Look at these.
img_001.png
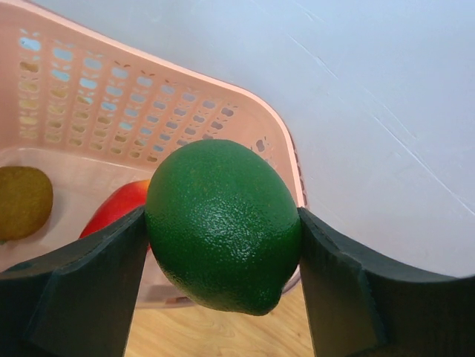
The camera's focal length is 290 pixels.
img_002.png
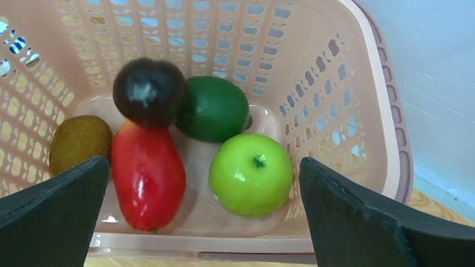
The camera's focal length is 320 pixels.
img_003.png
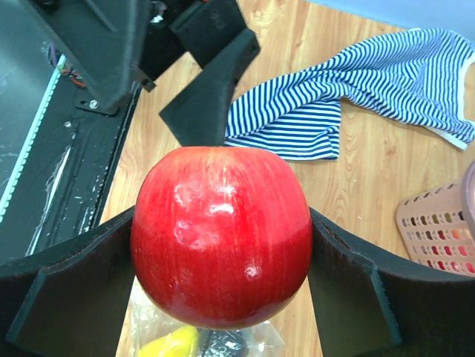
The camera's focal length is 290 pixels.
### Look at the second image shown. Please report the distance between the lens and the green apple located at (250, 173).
Estimated at 286 millimeters.

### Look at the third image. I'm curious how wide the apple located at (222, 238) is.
About 70 millimeters.

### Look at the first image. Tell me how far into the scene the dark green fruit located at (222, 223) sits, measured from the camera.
Around 107 millimeters.

